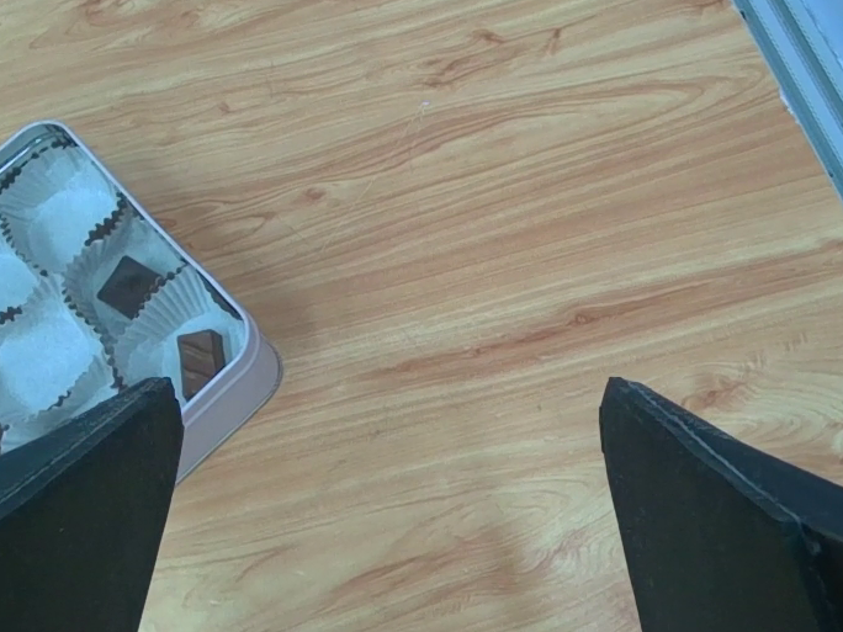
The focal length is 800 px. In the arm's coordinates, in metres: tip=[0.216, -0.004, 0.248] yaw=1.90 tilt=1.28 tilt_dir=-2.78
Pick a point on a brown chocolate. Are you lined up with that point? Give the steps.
Brown chocolate: pixel (200, 346)
Spot straight below the gripper: (447, 543)
Error right in the picture ~ -0.121 m
Error up in the picture ~ 0.095 m
Picture right, in the arm's axes = (cos(yaw), sin(yaw)) = (cos(1.90), sin(1.90)) = (-0.323, 0.946)
Picture up, in the arm's axes = (-sin(yaw), cos(yaw)) = (-0.946, -0.323)
Move = error right * picture right + error up * picture up = -0.121 * (-0.323, 0.946) + 0.095 * (-0.946, -0.323) = (-0.051, -0.145) m
New position = tip + move = (0.216, -0.004) + (-0.051, -0.145) = (0.165, -0.149) m
Length of the move = sqrt((-0.051)**2 + (-0.145)**2) = 0.154 m
Lined up (within 0.02 m)? 0.154 >= 0.02, so no
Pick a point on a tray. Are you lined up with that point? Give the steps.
Tray: pixel (31, 301)
Spot straight below the gripper: (447, 543)
Error right in the picture ~ -0.205 m
Error up in the picture ~ 0.117 m
Picture right, in the arm's axes = (cos(yaw), sin(yaw)) = (cos(1.90), sin(1.90)) = (-0.323, 0.946)
Picture up, in the arm's axes = (-sin(yaw), cos(yaw)) = (-0.946, -0.323)
Move = error right * picture right + error up * picture up = -0.205 * (-0.323, 0.946) + 0.117 * (-0.946, -0.323) = (-0.044, -0.232) m
New position = tip + move = (0.216, -0.004) + (-0.044, -0.232) = (0.172, -0.236) m
Length of the move = sqrt((-0.044)**2 + (-0.232)**2) = 0.236 m
Lined up (within 0.02 m)? 0.236 >= 0.02, so no
